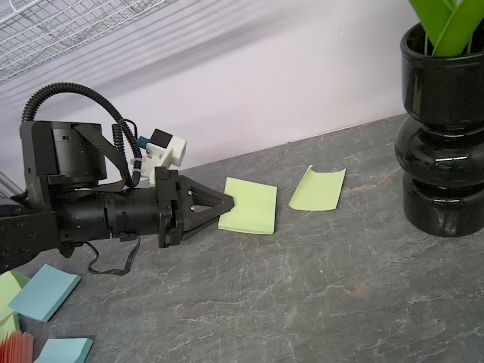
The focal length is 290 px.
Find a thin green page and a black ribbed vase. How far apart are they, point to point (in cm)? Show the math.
Thin green page: pixel (316, 196), depth ≈ 41.8 cm
Black ribbed vase: pixel (460, 136), depth ≈ 24.2 cm
Difference in the image plane ≈ 9.9 cm
Depth difference = 41.8 - 24.2 = 17.6 cm
Total distance = sqrt(difference in the image plane^2 + depth difference^2) = sqrt(9.9^2 + 17.6^2) = 20.2 cm
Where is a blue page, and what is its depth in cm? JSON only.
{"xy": [41, 297], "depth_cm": 45.7}
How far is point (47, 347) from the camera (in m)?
0.392
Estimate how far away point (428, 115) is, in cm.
23.1
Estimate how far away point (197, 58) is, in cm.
47.5
